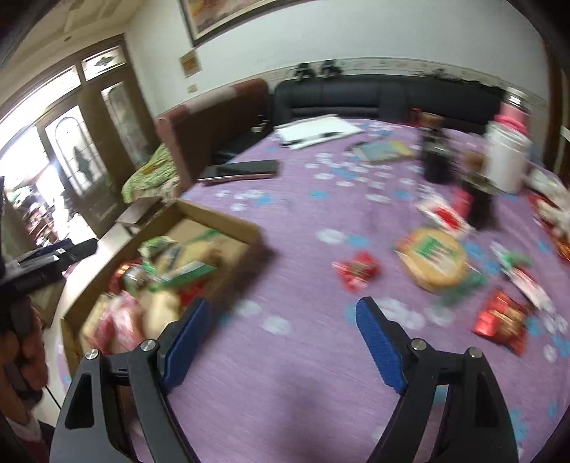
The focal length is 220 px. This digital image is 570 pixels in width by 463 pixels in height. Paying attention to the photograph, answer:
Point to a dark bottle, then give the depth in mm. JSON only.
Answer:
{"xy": [436, 150], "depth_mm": 257}

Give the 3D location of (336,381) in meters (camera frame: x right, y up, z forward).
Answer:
(0.042, -0.112, 0.142)

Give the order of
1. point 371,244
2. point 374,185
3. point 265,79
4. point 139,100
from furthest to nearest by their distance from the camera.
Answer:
point 139,100 → point 265,79 → point 374,185 → point 371,244

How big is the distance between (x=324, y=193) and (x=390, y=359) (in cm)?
27.9

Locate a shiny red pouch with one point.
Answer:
[502,321]

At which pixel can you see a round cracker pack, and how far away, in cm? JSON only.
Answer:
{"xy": [433, 258], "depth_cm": 17.7}

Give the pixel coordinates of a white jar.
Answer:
(506,164)

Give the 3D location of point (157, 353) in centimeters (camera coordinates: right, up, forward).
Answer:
(-4.8, -4.3, 6.5)

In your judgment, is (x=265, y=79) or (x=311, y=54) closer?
(x=311, y=54)

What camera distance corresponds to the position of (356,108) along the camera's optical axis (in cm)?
113.6

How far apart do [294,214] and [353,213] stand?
3.11 inches

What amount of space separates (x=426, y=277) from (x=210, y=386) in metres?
0.218

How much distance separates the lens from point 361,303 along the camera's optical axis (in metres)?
0.106

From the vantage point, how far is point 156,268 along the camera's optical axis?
0.279 m

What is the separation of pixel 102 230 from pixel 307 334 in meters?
3.197

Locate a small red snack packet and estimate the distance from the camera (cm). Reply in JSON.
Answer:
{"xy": [356, 269], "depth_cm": 20.2}

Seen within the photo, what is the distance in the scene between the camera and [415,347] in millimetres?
66

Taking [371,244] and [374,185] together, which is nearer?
[371,244]

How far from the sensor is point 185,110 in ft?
3.466

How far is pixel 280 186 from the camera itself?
14.30 inches

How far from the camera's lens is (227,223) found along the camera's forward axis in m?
0.272

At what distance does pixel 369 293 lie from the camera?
0.628ft
